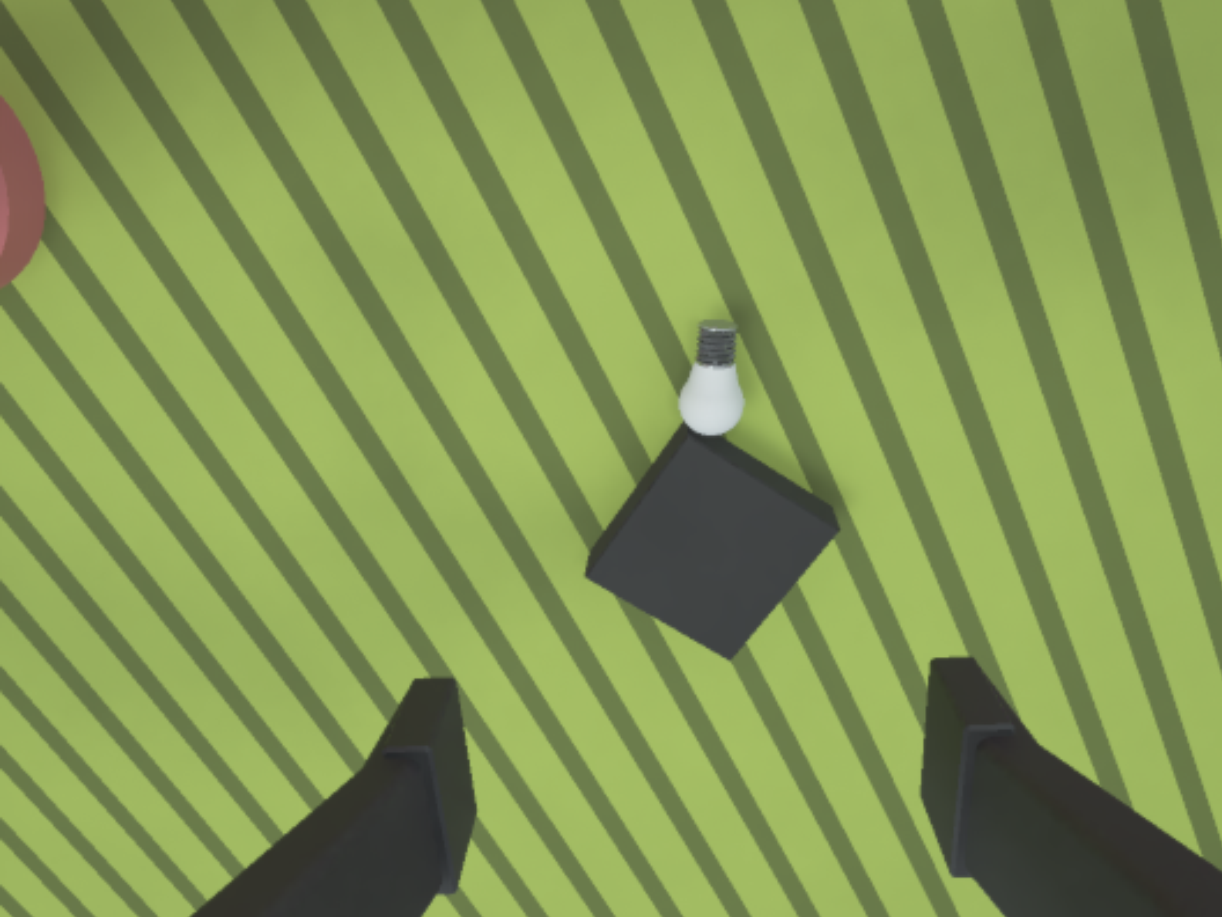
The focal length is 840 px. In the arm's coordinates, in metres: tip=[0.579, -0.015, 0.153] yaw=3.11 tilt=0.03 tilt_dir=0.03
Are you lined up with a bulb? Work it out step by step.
Bulb: at (713, 380)
Where the gripper would land: (687, 370)
Error right in the image ≈ 0.009 m
Error up in the image ≈ 0.002 m
Image right, in the arm's axes = (cos(yaw), sin(yaw)) = (cos(3.11), sin(3.11)) = (-1.000, 0.032)
Image up, in the arm's axes = (-sin(yaw), cos(yaw)) = (-0.032, -1.000)
Move = error right × image right + error up × image up = 0.009 × (-1.000, 0.032) + 0.002 × (-0.032, -1.000) = (-0.009, -0.002) m
Goal = tip + move = (0.579, -0.015) + (-0.009, -0.002) = (0.570, -0.017) m
Distance to move = √((-0.009)² + (-0.002)²) = 0.009 m
Lined up (within 0.02 m)? 0.009 < 0.02, so yes
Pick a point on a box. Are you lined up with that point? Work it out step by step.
Box: at (711, 540)
Where the gripper would land: (687, 370)
Error right in the image ≈ 0.006 m
Error up in the image ≈ -0.059 m
Image right, in the arm's axes = (cos(yaw), sin(yaw)) = (cos(3.11), sin(3.11)) = (-1.000, 0.032)
Image up, in the arm's axes = (-sin(yaw), cos(yaw)) = (-0.032, -1.000)
Move = error right × image right + error up × image up = 0.006 × (-1.000, 0.032) + (-0.059) × (-0.032, -1.000) = (-0.004, 0.059) m
Goal = tip + move = (0.579, -0.015) + (-0.004, 0.059) = (0.575, 0.044) m
Distance to move = √((-0.004)² + 0.059²) = 0.059 m
Lined up (within 0.02 m)? 0.059 ≥ 0.02, so no
